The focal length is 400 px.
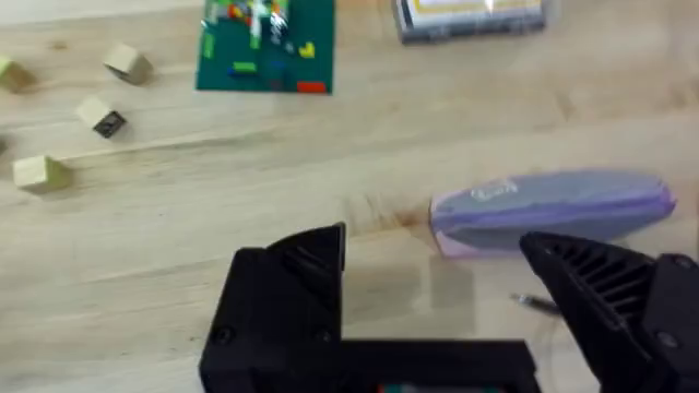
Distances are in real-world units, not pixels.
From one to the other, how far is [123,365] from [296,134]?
29.8cm

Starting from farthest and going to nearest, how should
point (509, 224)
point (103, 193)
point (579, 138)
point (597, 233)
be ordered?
point (579, 138) > point (103, 193) > point (597, 233) > point (509, 224)

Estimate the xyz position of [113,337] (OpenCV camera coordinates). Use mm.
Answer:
(-235, 138, 401)

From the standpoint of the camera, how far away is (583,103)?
1.599 feet

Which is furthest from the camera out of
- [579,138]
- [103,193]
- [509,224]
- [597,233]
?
[579,138]

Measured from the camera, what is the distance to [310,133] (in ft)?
1.518

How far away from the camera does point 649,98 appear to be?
493 mm

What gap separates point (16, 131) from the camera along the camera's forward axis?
0.450 metres

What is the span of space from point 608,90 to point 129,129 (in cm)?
57.8

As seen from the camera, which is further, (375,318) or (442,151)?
(442,151)

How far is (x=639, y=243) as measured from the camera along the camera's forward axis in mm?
442

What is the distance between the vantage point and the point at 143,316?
16.01 inches

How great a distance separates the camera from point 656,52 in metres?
0.514

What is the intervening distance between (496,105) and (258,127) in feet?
0.940

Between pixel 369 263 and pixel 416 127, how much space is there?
0.171m

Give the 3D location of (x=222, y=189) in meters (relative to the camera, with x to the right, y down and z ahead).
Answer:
(-0.137, -0.012, 0.441)

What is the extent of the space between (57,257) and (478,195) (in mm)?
440

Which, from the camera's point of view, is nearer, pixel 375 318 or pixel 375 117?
pixel 375 318

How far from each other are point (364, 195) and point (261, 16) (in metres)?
0.252

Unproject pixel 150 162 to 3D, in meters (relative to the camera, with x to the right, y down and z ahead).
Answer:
(-0.220, -0.043, 0.446)

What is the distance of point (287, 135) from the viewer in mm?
461

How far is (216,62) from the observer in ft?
1.575

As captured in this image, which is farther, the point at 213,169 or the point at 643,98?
the point at 643,98
